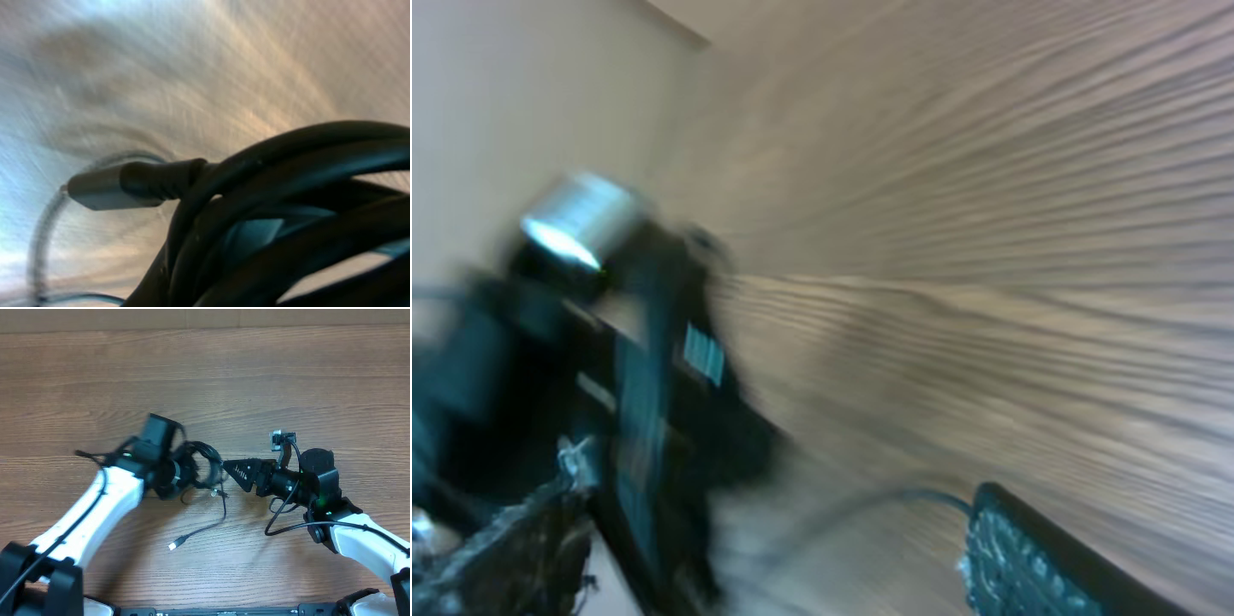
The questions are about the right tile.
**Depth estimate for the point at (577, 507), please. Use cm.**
7.9 centimetres.

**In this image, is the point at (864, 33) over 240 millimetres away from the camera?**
Yes.

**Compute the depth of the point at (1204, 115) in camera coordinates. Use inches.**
7.9 inches.

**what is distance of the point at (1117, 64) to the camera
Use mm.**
237 millimetres.

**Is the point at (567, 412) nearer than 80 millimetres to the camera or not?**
No.

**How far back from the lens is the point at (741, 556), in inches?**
13.3 inches.

